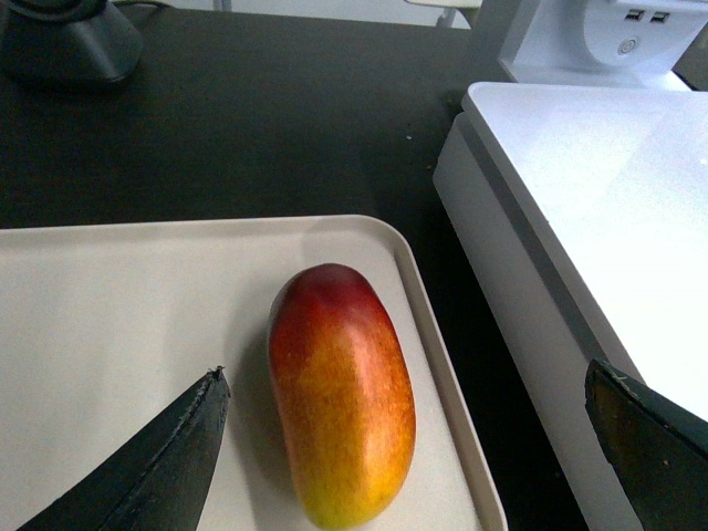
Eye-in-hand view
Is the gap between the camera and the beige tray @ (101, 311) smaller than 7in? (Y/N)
N
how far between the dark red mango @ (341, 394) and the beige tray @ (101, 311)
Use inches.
5.9in
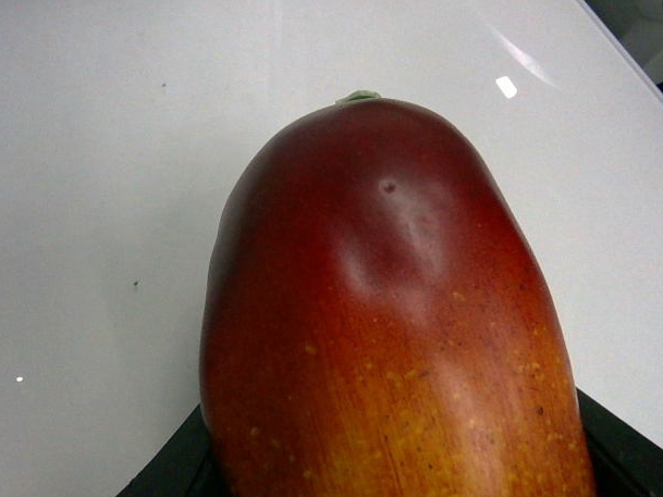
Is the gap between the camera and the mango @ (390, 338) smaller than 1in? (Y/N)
N
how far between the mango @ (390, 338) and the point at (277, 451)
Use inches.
0.9in
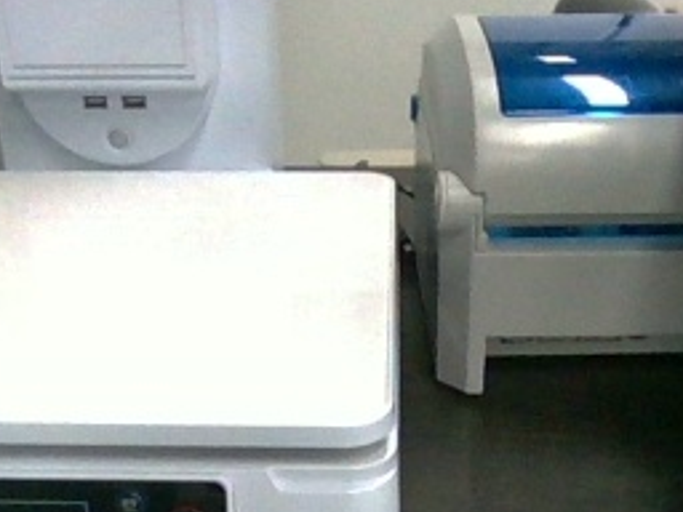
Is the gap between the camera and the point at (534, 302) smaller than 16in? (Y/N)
N
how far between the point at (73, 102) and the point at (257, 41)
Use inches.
4.8in
